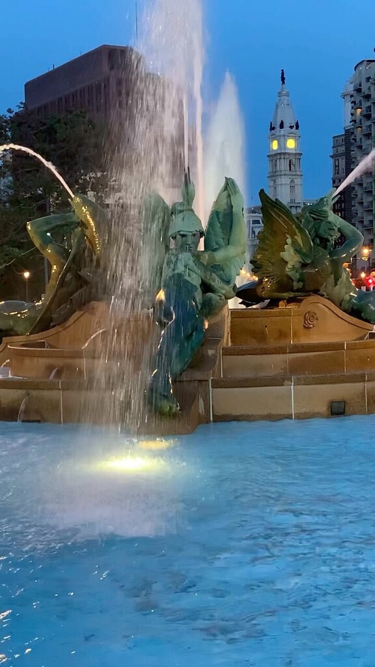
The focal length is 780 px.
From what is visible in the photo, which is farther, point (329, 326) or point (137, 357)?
point (329, 326)

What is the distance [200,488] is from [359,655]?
247 centimetres

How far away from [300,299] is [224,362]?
2658 mm

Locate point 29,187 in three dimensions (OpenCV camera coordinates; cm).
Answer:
(-628, -581, 3109)

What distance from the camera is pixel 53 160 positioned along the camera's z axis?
31922 mm

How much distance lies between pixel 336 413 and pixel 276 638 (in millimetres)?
5117

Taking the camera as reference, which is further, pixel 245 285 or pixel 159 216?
pixel 245 285

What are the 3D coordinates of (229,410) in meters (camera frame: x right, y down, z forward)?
(0.44, 0.81, 8.26)

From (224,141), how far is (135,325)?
55.8 ft

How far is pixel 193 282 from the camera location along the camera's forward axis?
9.00 m

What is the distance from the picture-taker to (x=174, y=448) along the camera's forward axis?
6965 millimetres

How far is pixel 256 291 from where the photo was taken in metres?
12.9

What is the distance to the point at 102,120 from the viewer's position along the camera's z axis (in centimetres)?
3522

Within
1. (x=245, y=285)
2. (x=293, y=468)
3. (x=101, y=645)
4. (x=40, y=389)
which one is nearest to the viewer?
(x=101, y=645)

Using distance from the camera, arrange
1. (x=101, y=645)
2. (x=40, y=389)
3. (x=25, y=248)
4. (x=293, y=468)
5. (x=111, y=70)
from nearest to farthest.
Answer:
(x=101, y=645), (x=293, y=468), (x=40, y=389), (x=25, y=248), (x=111, y=70)

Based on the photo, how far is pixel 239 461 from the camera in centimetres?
647

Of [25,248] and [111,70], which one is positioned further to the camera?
[111,70]

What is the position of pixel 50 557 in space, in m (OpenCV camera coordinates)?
(-0.77, 1.25, 4.38)

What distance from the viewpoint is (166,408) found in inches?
295

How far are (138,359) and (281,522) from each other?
455cm

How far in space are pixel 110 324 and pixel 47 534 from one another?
545 cm

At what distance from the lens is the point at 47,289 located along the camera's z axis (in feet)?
38.4

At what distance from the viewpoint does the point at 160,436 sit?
7.39 m
